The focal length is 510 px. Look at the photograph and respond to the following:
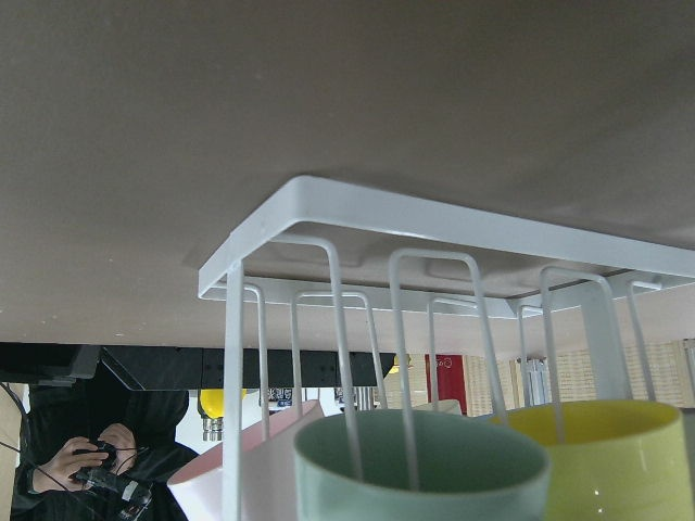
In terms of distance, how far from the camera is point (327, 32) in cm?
9.4

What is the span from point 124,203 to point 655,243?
0.230m

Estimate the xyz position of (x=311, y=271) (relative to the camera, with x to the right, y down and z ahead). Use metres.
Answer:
(-0.020, 0.004, 0.269)

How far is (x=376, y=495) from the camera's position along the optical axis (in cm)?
11.8

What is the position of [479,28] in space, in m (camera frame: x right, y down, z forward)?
(0.025, -0.044, 0.095)

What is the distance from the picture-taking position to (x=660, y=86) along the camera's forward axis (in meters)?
0.114

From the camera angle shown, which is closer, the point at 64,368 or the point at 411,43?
the point at 411,43

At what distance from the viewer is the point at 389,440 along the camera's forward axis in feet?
0.584

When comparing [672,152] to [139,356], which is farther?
[139,356]

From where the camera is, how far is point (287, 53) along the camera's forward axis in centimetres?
10.0

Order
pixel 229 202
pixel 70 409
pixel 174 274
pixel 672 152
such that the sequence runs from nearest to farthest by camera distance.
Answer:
pixel 672 152
pixel 229 202
pixel 174 274
pixel 70 409

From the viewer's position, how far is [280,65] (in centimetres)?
10.3

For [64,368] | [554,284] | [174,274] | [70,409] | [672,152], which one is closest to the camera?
[672,152]

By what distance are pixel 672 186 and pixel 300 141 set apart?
12.9cm

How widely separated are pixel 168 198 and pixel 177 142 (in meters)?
0.040

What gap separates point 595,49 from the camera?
10.1 centimetres

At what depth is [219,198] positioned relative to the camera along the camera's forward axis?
0.169 metres

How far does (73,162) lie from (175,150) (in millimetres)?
31

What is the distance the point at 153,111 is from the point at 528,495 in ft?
0.423

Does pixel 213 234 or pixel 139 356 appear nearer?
pixel 213 234

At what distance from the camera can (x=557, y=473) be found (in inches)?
6.34

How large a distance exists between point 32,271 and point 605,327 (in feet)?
1.015

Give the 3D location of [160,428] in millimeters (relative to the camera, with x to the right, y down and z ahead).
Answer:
(-561, 492, 1507)
